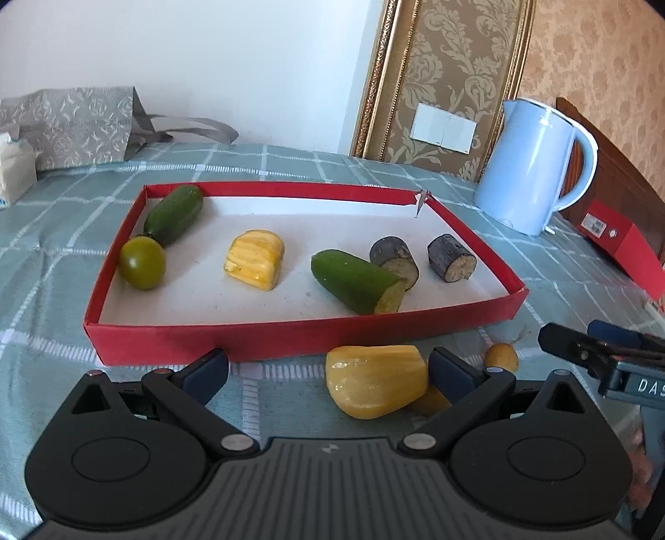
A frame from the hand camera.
[request] Depth of the ridged yellow chunk at (254, 256) from the viewer, in cm? No need to be exact. Number only.
[reply] 21
[request] need width of the ridged yellow chunk at (254, 256)
Give it in cm. No need to be exact. Number only.
[reply] 4
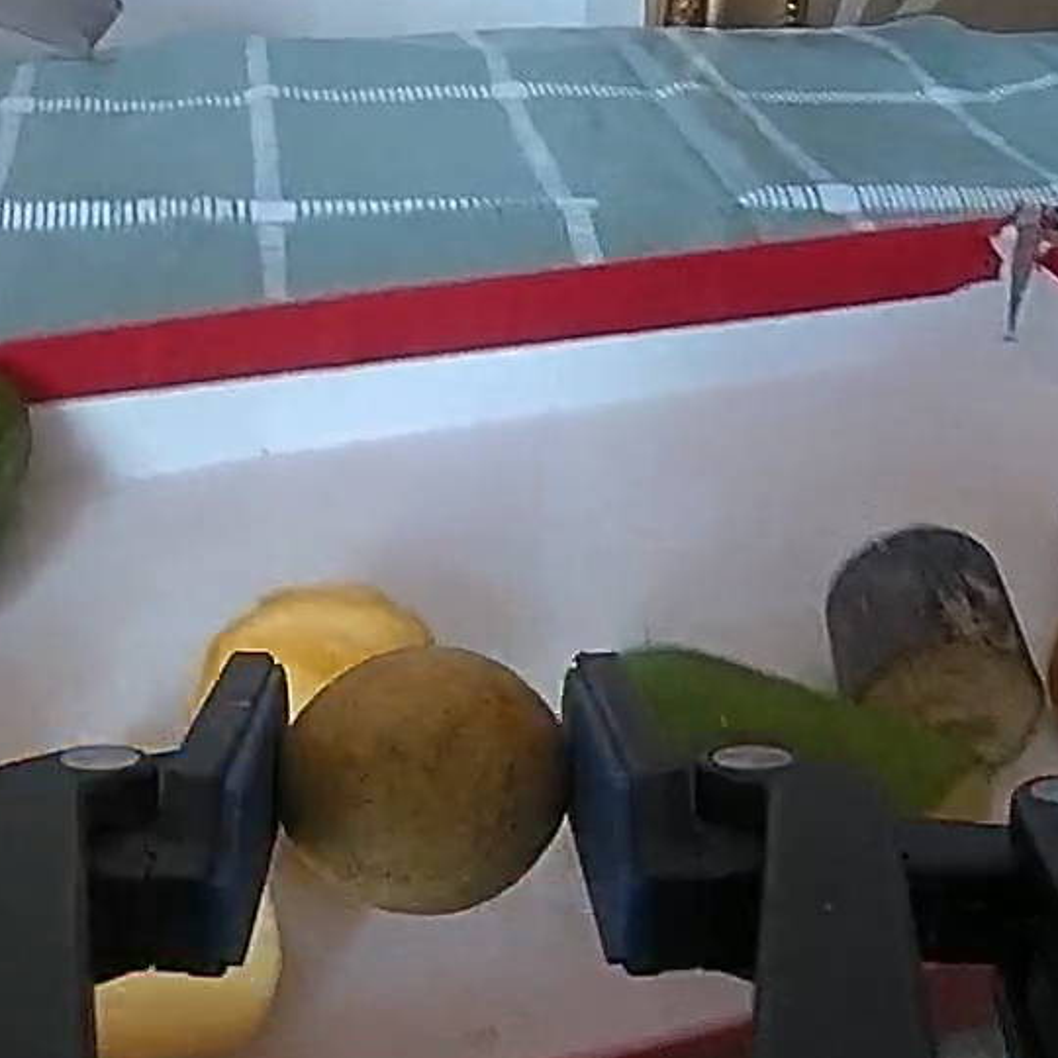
[request] Depth of the brown round fruit at (422, 780) from the viewer, in cm? No need to be exact. Number only.
[reply] 13
[request] need width of the brown round fruit at (422, 780)
Give it in cm. No need to be exact. Number only.
[reply] 3
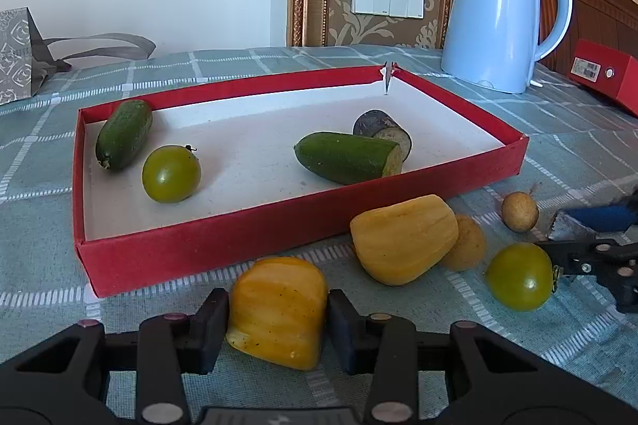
[request] Depth of the red tray at (129, 261) from the viewer, in cm? No need to be exact. Number only.
[reply] 16
[request] need width of the green tomato at (170, 169)
Give it in cm. No need to be exact. Number only.
[reply] 3
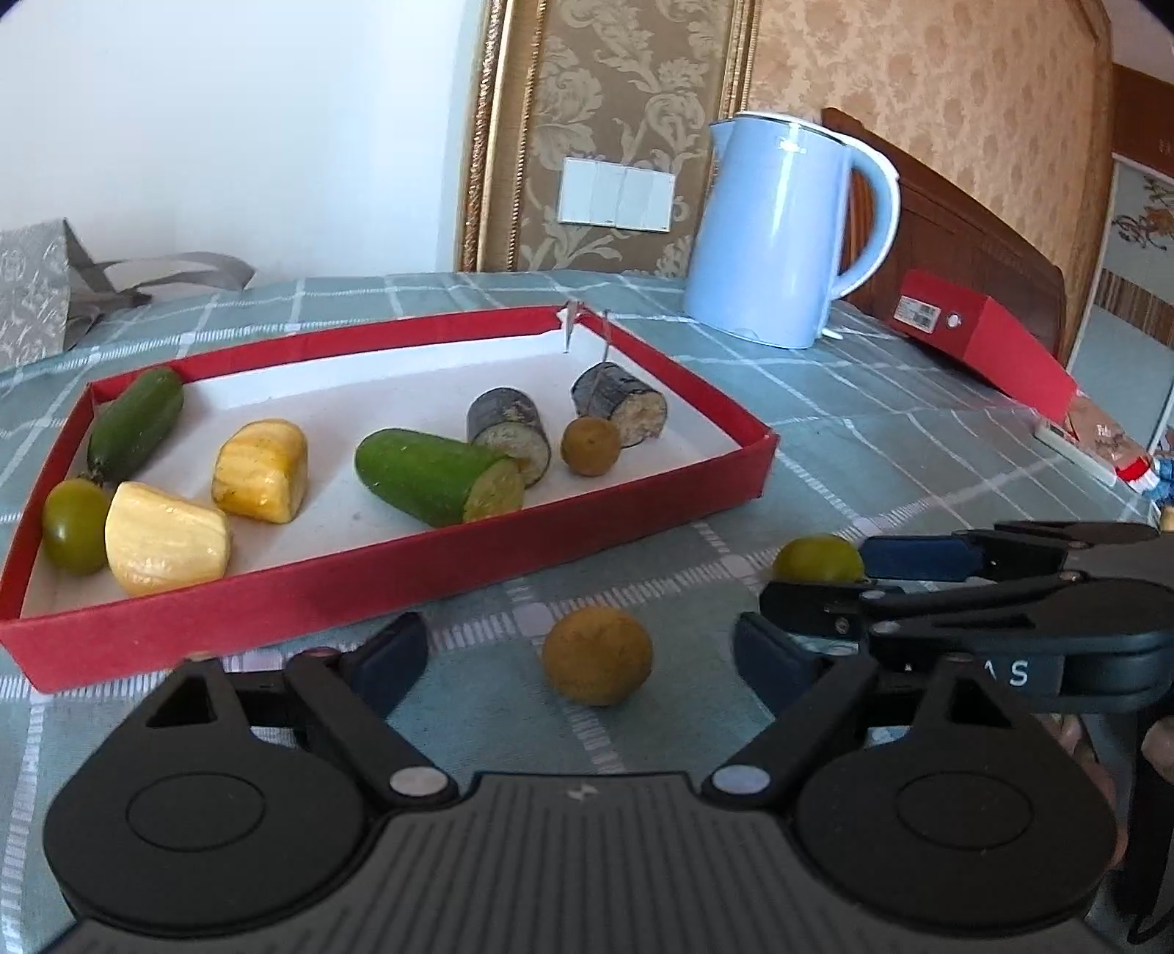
[request] Depth of the brown round fruit at (596, 654) from the viewer, in cm? No need to be exact. Number only.
[reply] 14
